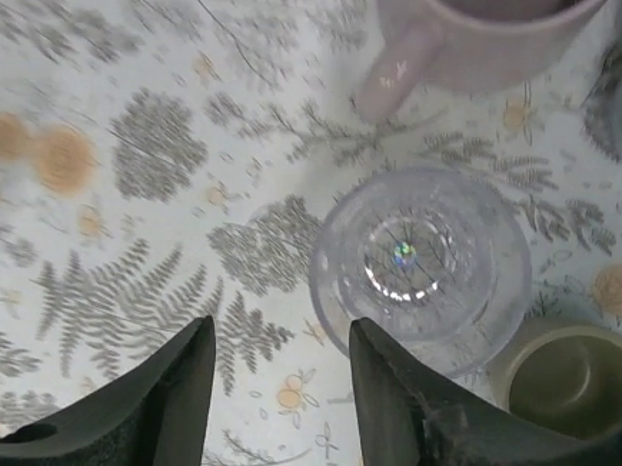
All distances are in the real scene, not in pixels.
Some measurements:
how far the spot at pixel 376,127 from the spot at pixel 323,199
=> roughly 5 centimetres
What is the depth value of the spot at pixel 323,199?
=> 31 centimetres.
In this picture, how far from the camera is the spot at pixel 571,202?
=> I'd estimate 29 centimetres.
Tell me the distance from the viewpoint to the spot at pixel 376,127.
=> It's 30 centimetres away.
For this image, determine the depth of the spot at pixel 482,465.
=> Roughly 5 centimetres from the viewpoint.
Tell me the distance from the viewpoint to the spot at pixel 365,167.
=> I'd estimate 31 centimetres.
Please give distance of the spot at pixel 365,167 from the spot at pixel 482,465.
=> Best guess: 26 centimetres.
